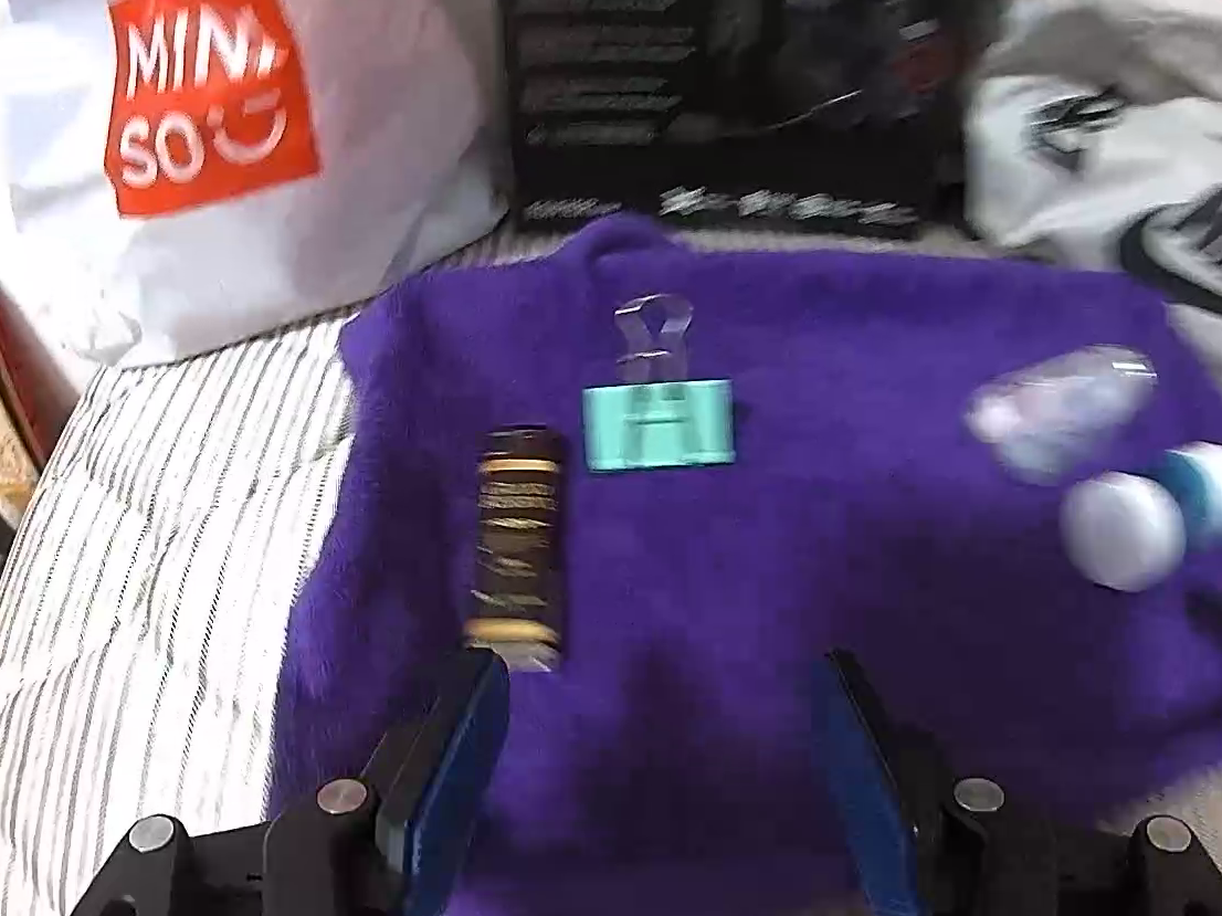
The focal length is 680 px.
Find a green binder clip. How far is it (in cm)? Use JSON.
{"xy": [660, 419], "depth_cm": 21.0}
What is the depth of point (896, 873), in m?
0.067
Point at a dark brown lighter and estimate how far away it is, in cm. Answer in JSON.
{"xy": [518, 579], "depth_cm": 18.0}
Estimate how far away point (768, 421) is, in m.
0.229
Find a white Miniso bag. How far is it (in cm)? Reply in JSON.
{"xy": [242, 99], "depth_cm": 15.6}
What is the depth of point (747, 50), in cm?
23.6
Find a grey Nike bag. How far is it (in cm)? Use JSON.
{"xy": [1157, 129], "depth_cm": 22.0}
